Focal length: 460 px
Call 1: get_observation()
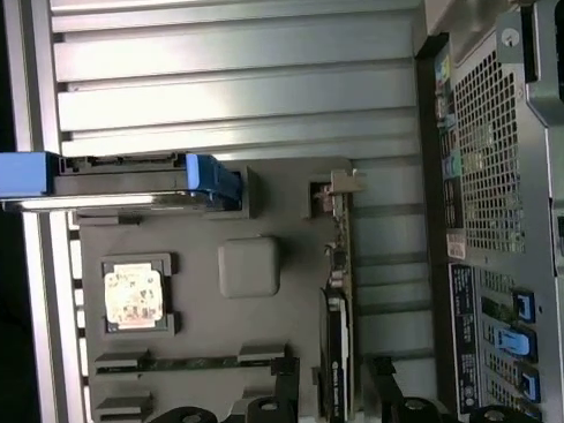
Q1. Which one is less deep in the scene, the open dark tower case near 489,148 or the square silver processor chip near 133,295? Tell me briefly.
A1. The open dark tower case.

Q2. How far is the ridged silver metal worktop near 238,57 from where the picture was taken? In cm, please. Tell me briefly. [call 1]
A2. Maybe 37.5 cm.

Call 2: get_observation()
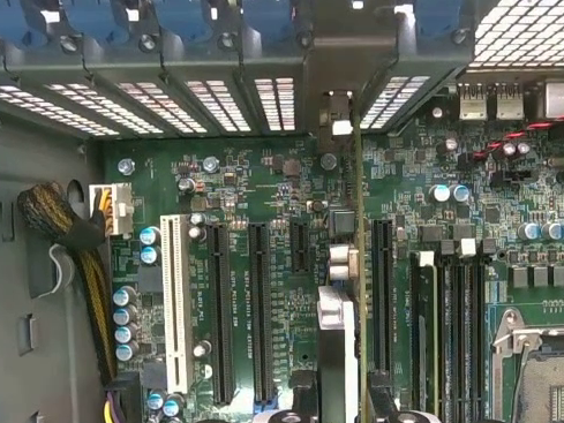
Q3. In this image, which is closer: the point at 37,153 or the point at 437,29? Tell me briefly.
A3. the point at 437,29

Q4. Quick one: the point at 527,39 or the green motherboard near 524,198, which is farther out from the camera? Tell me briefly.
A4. That would be the green motherboard near 524,198.

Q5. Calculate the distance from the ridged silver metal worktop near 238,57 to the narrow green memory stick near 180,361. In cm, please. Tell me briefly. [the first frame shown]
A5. My estimate is 24.7 cm.

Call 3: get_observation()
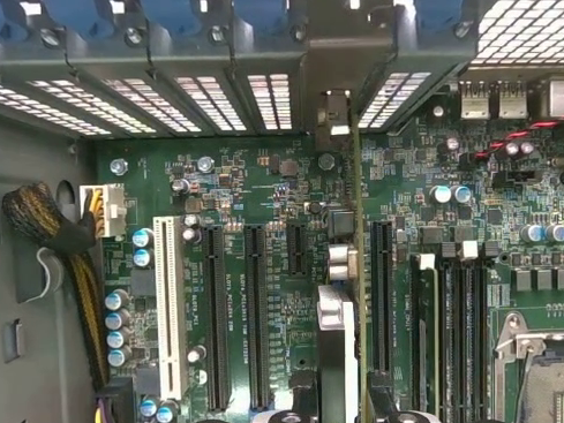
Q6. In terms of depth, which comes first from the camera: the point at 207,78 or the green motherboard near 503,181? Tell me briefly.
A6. Looks like the point at 207,78.

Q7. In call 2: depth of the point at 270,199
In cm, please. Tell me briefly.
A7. Estimated at 22.9 cm.

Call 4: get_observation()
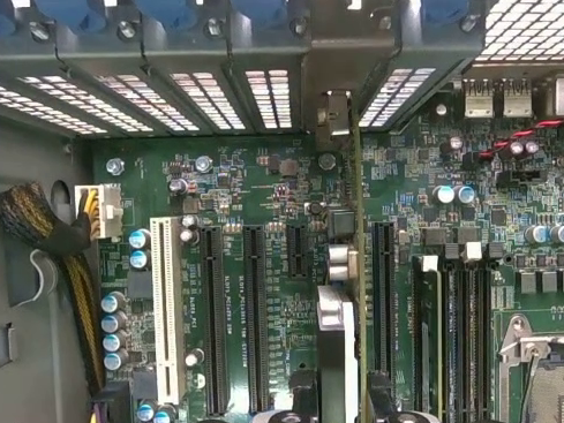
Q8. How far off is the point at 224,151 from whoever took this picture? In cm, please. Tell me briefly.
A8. Depth: 21.9 cm.

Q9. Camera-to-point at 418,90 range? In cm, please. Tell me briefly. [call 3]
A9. The depth is 14.7 cm.

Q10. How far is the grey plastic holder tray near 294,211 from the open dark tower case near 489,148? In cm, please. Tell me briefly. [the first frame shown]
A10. 15.8 cm or so.

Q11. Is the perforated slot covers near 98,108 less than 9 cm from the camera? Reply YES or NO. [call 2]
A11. NO.

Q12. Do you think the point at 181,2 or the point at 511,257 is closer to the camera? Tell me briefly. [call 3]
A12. Should be the point at 181,2.

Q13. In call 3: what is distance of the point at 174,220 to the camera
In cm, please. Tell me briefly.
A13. I'd say 21.4 cm.

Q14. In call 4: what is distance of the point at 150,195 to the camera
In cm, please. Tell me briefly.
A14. 22.0 cm, roughly.

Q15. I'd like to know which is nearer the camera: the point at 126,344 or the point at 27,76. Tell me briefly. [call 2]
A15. Looks like the point at 27,76.

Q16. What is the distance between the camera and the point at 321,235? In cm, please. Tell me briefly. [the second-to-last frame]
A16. That's 22.1 cm.

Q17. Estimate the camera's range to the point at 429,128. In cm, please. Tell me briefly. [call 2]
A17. Close to 22.5 cm.

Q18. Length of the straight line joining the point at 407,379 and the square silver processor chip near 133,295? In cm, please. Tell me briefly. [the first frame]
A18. I get 22.8 cm.

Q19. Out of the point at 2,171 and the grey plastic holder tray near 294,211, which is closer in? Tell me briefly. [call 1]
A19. I'd say the point at 2,171.

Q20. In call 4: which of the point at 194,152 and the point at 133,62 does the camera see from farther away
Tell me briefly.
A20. The point at 194,152 is further away.

